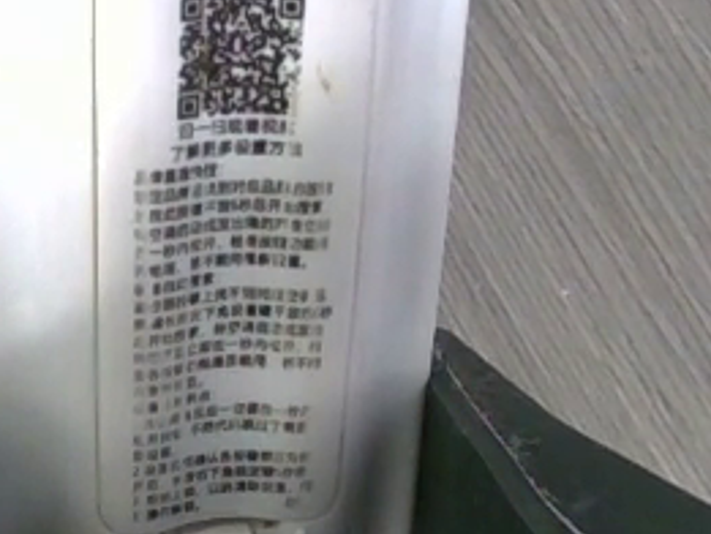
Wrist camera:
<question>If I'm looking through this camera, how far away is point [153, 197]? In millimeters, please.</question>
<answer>Approximately 104mm.</answer>
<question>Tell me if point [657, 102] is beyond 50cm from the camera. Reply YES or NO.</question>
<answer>NO</answer>
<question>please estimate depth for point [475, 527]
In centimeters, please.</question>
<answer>The camera is 10.9cm from point [475, 527].</answer>
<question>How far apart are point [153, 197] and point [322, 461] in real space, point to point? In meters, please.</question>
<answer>I get 0.033m.</answer>
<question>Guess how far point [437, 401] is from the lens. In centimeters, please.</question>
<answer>12.1cm from the camera.</answer>
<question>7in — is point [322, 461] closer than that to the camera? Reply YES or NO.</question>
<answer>YES</answer>
